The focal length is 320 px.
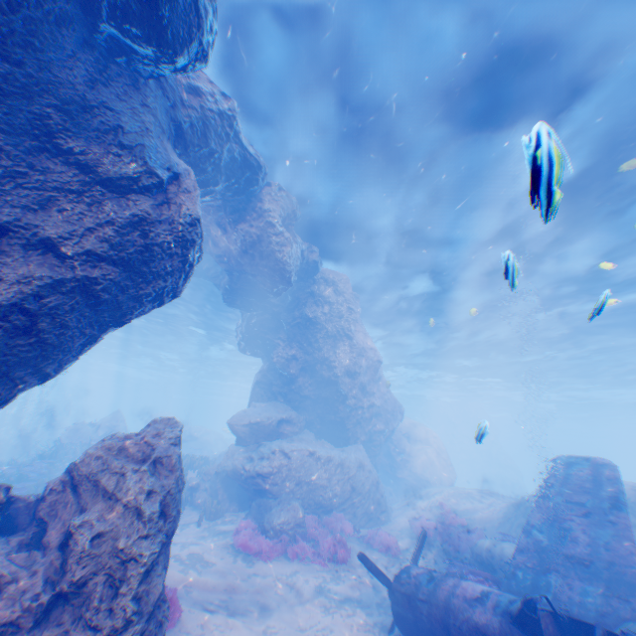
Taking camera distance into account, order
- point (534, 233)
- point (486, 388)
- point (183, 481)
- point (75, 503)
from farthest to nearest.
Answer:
point (486, 388) > point (534, 233) > point (183, 481) > point (75, 503)

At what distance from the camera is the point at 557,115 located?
29.9 feet

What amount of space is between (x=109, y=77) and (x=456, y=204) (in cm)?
1158

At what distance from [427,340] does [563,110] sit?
19.9 meters

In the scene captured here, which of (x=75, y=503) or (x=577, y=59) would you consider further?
(x=577, y=59)

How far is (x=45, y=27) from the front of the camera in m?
4.35

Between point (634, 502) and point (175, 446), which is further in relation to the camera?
point (634, 502)

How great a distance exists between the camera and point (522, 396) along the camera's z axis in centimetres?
4366

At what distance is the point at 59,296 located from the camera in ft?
16.5

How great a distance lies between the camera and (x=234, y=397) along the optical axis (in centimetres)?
7575

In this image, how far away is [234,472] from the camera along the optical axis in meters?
14.0

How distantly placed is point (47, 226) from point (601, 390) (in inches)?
1951

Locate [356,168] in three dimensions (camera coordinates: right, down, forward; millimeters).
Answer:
(1385, -5412, 11508)

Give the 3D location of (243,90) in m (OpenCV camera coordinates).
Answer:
(-2.18, -6.68, 9.35)

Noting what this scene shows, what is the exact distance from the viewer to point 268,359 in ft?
62.3

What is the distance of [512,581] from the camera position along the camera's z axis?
7605 mm

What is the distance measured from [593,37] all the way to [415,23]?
13.6ft

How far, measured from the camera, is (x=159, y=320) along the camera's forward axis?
2931 cm

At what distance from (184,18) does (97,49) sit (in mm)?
1508

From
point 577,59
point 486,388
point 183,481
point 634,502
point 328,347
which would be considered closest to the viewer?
point 183,481

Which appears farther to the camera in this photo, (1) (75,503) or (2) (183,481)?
(2) (183,481)

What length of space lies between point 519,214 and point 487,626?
13.0 m

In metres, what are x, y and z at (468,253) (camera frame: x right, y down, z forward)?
(7.34, -3.13, 15.51)
